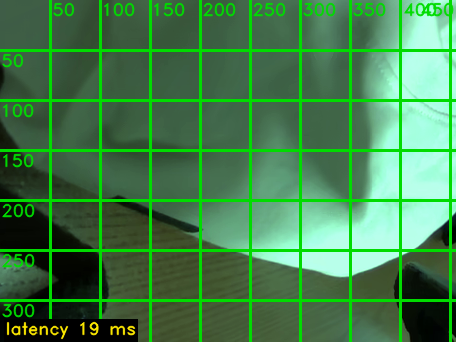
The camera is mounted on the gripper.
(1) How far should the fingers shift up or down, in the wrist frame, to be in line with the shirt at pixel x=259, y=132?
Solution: 4.5 cm up
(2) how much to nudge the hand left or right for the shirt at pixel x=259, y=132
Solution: 0.3 cm right
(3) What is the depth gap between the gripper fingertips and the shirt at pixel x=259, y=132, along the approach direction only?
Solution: 0.7 cm
